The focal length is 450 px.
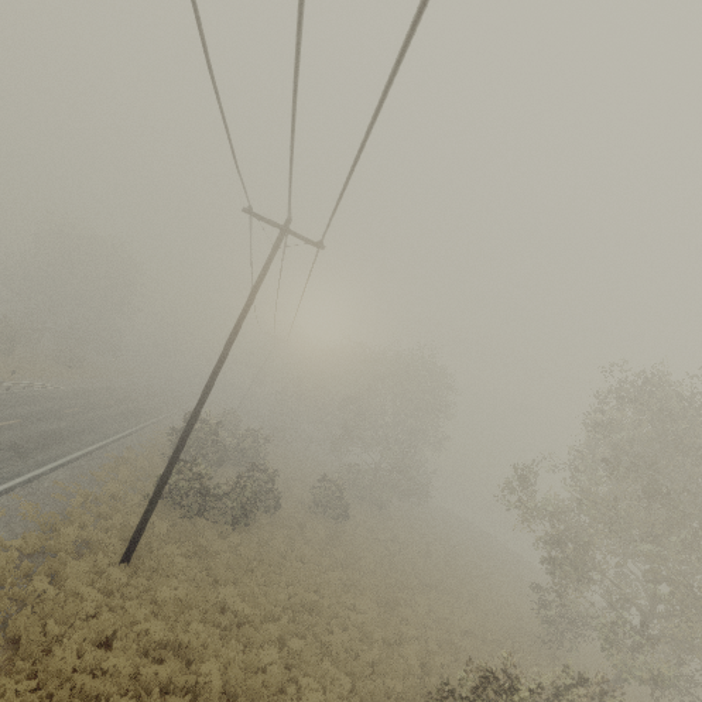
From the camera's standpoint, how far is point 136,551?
47.4ft

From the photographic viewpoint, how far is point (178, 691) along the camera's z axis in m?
9.65

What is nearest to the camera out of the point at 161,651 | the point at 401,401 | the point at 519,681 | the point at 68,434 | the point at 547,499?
the point at 161,651

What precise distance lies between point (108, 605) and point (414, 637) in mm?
11608

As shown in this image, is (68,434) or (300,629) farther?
(68,434)

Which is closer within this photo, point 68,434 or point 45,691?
point 45,691

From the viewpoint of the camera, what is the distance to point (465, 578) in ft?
95.0

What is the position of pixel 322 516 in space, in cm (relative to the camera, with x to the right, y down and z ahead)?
(-192, 1089, 2923)

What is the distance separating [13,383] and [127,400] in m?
13.1

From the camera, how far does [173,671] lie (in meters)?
9.78

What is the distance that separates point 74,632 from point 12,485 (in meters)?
7.99

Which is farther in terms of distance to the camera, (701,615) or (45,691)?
(701,615)

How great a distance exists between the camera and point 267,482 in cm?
2375

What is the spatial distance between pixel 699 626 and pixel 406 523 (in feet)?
75.3

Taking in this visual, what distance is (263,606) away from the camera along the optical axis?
557 inches

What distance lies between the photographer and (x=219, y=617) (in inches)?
499

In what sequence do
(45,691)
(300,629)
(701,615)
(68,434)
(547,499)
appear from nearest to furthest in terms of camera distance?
(45,691) < (300,629) < (701,615) < (547,499) < (68,434)
